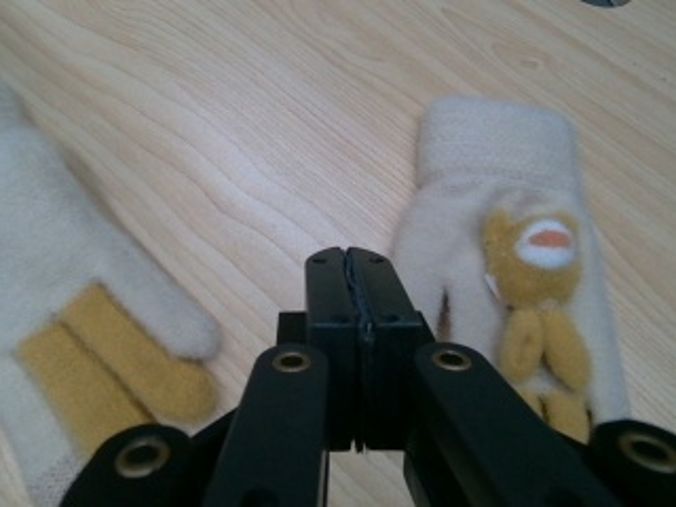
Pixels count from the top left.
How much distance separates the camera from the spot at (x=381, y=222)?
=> 0.210 metres
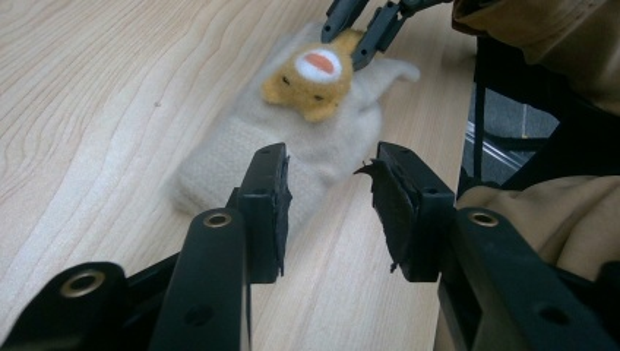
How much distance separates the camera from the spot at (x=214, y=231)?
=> 0.072 metres
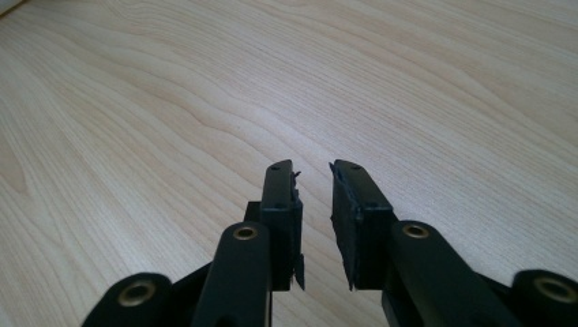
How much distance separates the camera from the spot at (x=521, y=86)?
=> 0.175 metres
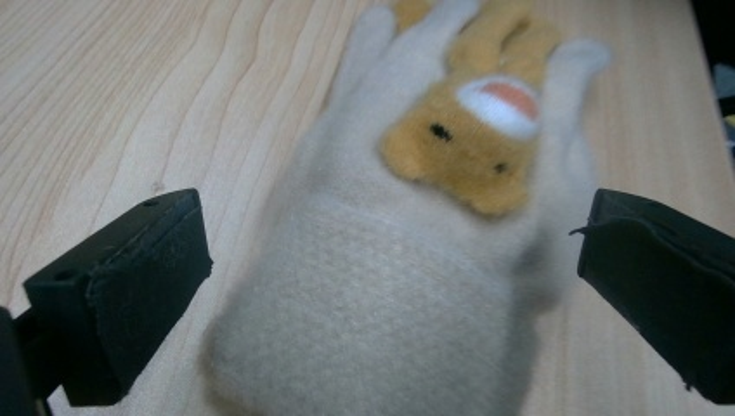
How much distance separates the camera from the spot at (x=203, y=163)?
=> 0.139 metres
